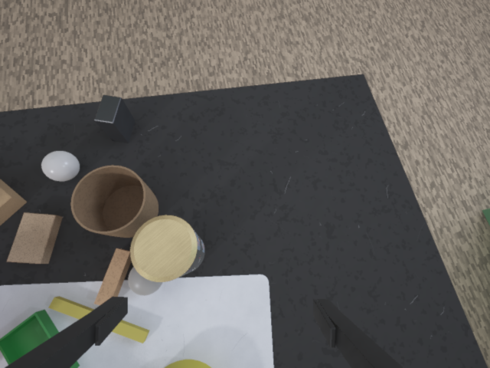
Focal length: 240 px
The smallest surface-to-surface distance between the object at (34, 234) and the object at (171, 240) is 137mm.
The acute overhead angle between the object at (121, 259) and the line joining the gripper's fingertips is 77 degrees.
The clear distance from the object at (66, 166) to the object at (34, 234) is 44mm.
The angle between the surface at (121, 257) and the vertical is 90 degrees.
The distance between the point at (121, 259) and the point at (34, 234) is 109mm.
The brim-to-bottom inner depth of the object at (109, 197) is 67mm.
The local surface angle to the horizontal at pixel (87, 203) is 89 degrees.
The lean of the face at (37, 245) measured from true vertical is 90 degrees.
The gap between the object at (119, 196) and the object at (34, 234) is 48mm.
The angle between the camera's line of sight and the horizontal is 71 degrees.
